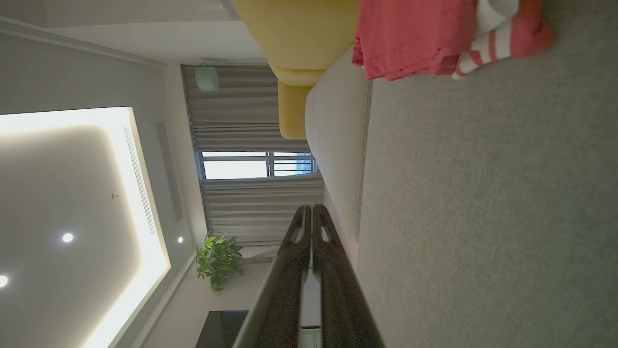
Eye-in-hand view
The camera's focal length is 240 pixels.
**Question:** Give the pixel coordinates of any garment. (Use "skip" if it's out of view.)
**Answer:** (x=415, y=36)

**Question:** Who's farther from the camera here, the spot at (x=198, y=239) or the spot at (x=383, y=71)?
**Answer:** spot at (x=198, y=239)

